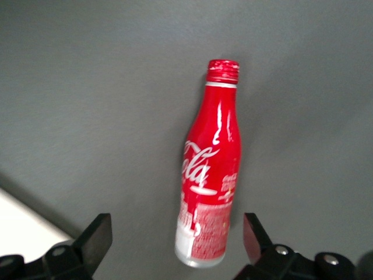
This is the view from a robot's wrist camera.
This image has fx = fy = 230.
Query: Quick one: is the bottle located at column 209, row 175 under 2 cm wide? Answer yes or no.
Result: no
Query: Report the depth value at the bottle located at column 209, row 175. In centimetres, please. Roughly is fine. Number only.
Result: 17
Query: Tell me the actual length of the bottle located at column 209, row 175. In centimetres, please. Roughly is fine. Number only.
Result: 17
